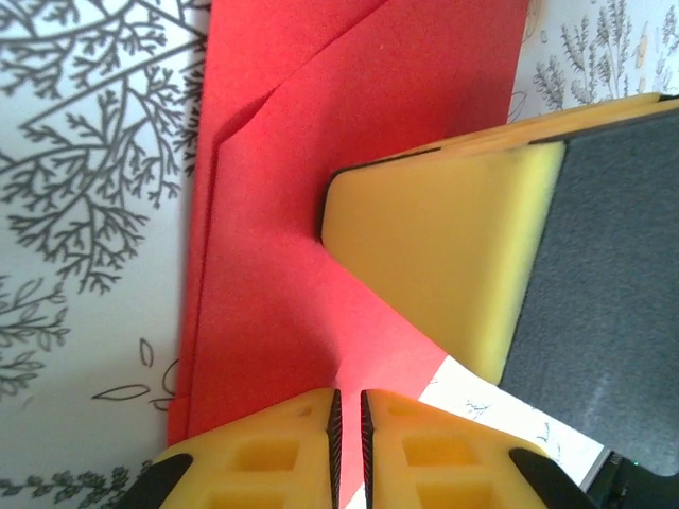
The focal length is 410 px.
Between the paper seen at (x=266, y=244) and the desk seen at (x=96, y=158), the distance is 3.0 cm.
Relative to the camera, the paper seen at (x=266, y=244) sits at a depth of 7.4 cm.
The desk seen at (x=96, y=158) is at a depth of 5.4 cm.
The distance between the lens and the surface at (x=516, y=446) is 6.3 cm.
